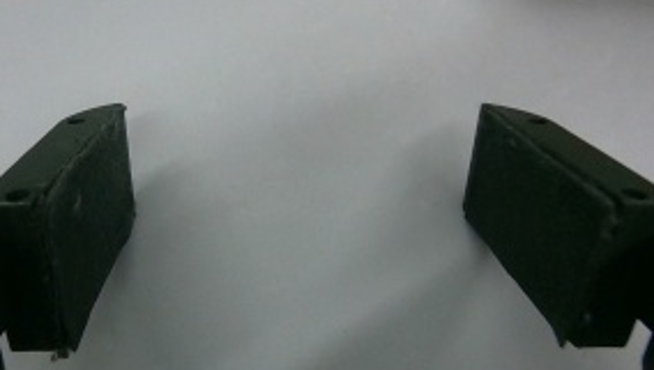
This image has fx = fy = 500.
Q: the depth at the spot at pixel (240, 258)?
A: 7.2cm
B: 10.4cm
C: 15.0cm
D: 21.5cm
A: B
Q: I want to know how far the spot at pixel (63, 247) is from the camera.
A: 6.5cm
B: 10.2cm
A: A
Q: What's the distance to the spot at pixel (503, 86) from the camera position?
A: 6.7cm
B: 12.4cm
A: B
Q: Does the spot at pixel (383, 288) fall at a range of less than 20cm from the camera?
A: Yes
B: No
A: A
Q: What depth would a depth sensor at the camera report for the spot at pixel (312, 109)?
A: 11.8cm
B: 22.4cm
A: A
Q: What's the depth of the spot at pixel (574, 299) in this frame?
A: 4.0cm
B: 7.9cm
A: B
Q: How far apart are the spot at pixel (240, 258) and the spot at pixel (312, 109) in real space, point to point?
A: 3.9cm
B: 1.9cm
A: A
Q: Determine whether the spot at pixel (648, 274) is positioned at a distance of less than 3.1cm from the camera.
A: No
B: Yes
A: A
